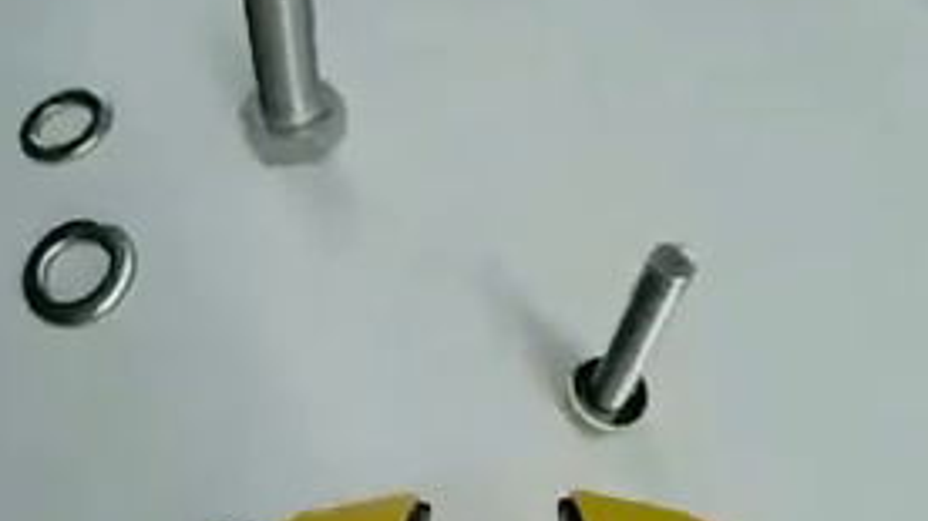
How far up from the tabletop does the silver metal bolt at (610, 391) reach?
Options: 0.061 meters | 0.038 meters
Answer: 0.061 meters
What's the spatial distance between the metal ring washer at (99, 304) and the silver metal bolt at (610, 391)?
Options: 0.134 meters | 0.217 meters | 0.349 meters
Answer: 0.134 meters
